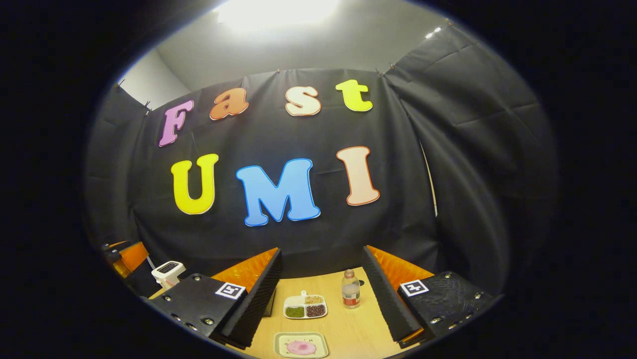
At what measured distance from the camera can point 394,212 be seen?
738 millimetres

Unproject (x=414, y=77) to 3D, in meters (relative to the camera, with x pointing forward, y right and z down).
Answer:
(0.642, 0.592, -0.751)

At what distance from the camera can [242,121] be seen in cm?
66.9

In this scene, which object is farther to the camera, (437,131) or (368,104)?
(368,104)

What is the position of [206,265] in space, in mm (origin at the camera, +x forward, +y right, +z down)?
(576, -598, 494)

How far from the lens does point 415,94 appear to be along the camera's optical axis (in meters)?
0.67

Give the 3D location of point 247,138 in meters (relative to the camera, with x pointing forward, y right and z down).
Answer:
(0.667, -0.339, -0.236)

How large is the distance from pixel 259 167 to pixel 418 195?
79.7 cm

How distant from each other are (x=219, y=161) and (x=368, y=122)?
2.596 feet

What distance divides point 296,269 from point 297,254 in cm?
10.2

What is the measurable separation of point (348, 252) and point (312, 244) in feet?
0.62

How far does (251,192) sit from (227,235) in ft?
0.90

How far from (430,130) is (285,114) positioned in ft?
2.47

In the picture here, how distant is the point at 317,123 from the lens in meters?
0.73

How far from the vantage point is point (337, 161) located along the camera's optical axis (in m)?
0.72

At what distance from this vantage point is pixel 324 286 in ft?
1.84

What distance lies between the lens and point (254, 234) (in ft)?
2.12

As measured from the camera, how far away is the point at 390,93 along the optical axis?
0.81 m

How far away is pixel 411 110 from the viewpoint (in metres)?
0.73

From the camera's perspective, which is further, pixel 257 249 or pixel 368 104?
pixel 368 104
